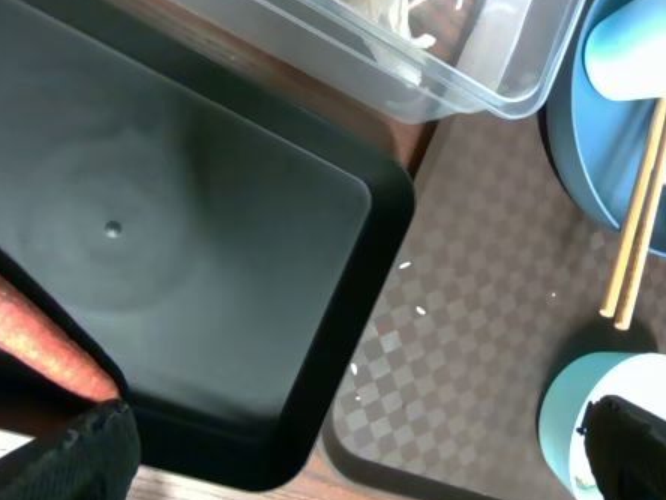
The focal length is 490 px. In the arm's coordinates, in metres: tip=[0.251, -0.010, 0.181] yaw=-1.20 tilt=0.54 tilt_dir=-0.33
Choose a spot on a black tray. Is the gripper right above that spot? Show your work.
Black tray: pixel (189, 218)
Where the gripper would land: (233, 293)
Gap right in the image ≈ -0.024 m
Gap up in the image ≈ 0.041 m
Image right, in the arm's axes = (cos(yaw), sin(yaw)) = (cos(-1.20), sin(-1.20)) = (0.362, -0.932)
Image up, in the arm's axes = (-sin(yaw), cos(yaw)) = (0.932, 0.362)
Move = gap right × image right + gap up × image up = -0.024 × (0.362, -0.932) + 0.041 × (0.932, 0.362) = (0.030, 0.037) m
Target = tip + move = (0.251, -0.010) + (0.030, 0.037) = (0.281, 0.027) m
Length of the move = √(0.030² + 0.037²) = 0.048 m
Lined up (within 0.02 m)? 0.048 ≥ 0.02, so no
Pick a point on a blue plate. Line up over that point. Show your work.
Blue plate: pixel (596, 125)
Where the gripper would land: (233, 293)
Gap right in the image ≈ 0.251 m
Gap up in the image ≈ 0.112 m
Image right, in the arm's axes = (cos(yaw), sin(yaw)) = (cos(-1.20), sin(-1.20)) = (0.362, -0.932)
Image up, in the arm's axes = (-sin(yaw), cos(yaw)) = (0.932, 0.362)
Move = gap right × image right + gap up × image up = 0.251 × (0.362, -0.932) + 0.112 × (0.932, 0.362) = (0.195, -0.193) m
Target = tip + move = (0.251, -0.010) + (0.195, -0.193) = (0.446, -0.203) m
Length of the move = √(0.195² + (-0.193)²) = 0.274 m
Lined up before the move (within 0.02 m)? 0.274 ≥ 0.02, so no
